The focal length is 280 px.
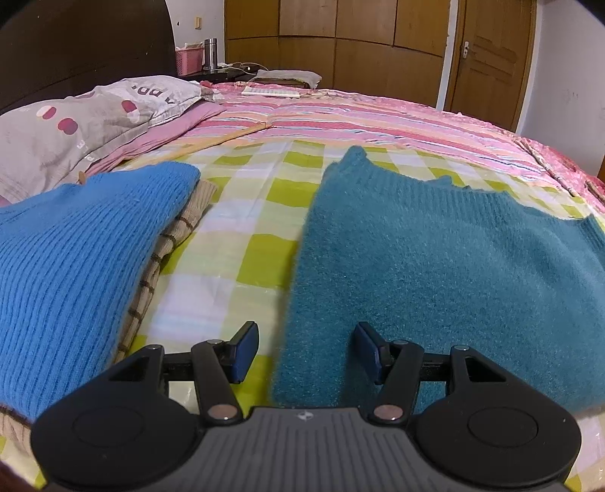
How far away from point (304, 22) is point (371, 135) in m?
1.75

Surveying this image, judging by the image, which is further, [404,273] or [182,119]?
[182,119]

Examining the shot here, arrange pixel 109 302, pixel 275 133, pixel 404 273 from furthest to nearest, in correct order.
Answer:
pixel 275 133 → pixel 404 273 → pixel 109 302

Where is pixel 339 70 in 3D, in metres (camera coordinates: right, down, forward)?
(0.258, -1.429, 1.730)

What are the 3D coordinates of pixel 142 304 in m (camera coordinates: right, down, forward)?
(-0.119, 0.030, 0.182)

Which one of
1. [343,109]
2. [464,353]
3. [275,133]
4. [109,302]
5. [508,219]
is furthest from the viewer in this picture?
[343,109]

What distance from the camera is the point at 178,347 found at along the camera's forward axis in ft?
0.56

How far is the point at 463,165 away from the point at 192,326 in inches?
20.04

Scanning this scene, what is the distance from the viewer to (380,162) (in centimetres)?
41.3

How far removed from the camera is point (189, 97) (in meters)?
0.58

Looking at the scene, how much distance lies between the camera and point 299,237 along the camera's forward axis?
0.25 metres

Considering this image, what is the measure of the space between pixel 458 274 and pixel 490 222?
0.302 feet

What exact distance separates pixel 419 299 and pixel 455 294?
28 mm

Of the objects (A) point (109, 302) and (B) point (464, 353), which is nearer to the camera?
(B) point (464, 353)

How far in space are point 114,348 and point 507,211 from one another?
33.1cm

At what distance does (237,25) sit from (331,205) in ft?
7.42

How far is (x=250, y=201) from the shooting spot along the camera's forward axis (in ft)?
0.96

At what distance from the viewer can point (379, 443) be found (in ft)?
0.16

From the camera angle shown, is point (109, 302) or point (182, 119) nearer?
point (109, 302)

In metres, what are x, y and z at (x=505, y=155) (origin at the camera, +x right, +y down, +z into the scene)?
(0.543, -0.290, 0.581)

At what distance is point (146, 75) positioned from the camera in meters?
0.83

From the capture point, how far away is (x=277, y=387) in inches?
5.03

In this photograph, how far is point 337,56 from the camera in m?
1.66
